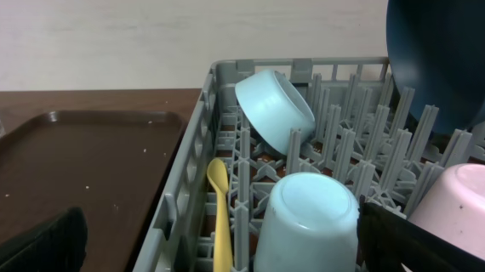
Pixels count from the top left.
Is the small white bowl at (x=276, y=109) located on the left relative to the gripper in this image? No.
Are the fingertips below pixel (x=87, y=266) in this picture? No.
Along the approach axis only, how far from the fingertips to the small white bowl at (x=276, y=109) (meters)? 0.225
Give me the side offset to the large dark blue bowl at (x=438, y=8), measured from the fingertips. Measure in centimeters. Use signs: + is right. 26.2
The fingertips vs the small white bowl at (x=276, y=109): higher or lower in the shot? Lower.
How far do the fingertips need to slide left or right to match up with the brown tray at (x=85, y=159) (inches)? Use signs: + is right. -7.7
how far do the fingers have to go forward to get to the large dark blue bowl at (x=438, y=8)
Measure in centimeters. 28.5
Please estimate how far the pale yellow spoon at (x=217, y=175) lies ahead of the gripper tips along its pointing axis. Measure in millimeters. 202
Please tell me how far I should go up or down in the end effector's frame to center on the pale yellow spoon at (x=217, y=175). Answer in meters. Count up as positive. -0.115
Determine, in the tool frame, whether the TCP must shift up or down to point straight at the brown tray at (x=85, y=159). down
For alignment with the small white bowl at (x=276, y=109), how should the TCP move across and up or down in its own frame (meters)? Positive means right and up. (0.067, -0.040)
